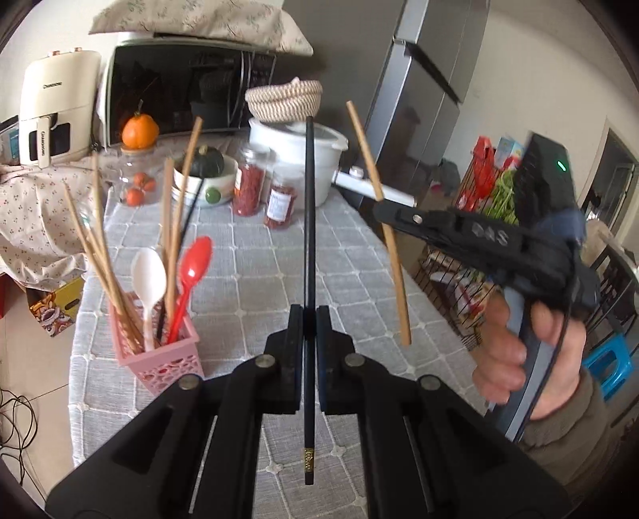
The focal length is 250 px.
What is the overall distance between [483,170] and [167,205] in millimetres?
655

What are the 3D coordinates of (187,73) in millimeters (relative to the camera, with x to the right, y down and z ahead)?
(-286, -423, 415)

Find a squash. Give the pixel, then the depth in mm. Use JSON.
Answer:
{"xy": [208, 161], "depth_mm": 463}

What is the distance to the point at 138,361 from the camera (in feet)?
0.486

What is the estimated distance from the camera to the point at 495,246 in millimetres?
106

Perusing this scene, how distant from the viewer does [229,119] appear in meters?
0.589

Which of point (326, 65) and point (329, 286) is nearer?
point (329, 286)

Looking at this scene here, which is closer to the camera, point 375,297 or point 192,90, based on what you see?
point 375,297

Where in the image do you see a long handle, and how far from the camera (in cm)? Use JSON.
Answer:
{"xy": [310, 173], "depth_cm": 15.0}

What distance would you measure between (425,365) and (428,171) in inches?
44.05

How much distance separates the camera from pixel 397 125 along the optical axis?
618 millimetres

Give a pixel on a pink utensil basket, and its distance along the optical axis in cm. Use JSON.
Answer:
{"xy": [160, 359], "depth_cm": 16.6}

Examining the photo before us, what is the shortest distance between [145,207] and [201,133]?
27.6 cm

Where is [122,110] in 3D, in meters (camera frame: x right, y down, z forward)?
(-0.409, -0.311, 0.355)

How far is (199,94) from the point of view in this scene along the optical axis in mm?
481

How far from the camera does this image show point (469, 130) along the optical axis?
6.613 ft

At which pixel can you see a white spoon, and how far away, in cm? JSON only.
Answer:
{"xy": [149, 280], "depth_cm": 18.9}

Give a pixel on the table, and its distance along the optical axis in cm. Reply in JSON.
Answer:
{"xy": [256, 280], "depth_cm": 38.0}

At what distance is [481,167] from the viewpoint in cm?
48.2

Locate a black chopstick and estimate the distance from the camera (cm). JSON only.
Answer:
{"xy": [308, 224], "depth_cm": 13.8}

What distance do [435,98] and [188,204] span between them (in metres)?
0.889

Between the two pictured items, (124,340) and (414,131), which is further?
(414,131)

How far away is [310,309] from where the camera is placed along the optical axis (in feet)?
0.383
